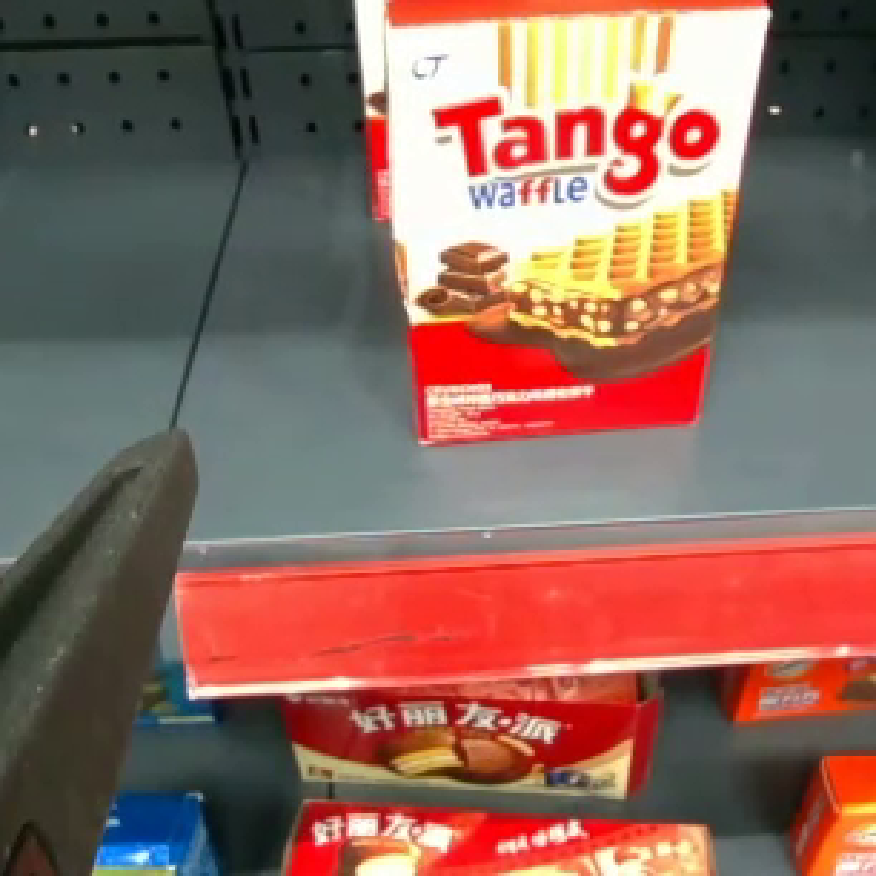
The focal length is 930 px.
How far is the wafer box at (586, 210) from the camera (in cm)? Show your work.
Real size ~ 9.9 cm
Edges: (390, 210), (737, 210)
Apparent size = 737 - 390 = 347 px
Depth = focal length * real size / apparent size = 930 * 9.9 / 347 = 26.5 cm
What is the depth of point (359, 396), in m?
0.332
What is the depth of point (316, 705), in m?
0.595
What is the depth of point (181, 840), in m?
0.486
